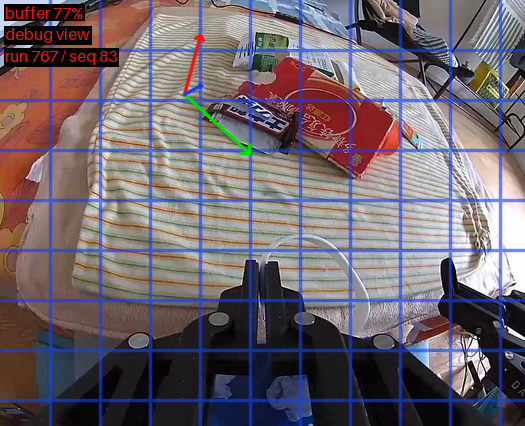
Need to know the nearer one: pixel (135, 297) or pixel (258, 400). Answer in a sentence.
Pixel (135, 297) is nearer the lens.
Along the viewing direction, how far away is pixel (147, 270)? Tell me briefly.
Around 5.8 in.
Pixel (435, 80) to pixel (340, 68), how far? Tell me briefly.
approx 79.3 in
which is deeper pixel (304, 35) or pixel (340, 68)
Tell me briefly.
Probably pixel (304, 35).
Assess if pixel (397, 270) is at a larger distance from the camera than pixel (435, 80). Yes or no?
no
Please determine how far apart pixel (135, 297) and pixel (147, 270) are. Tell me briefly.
Just about 0.8 in.
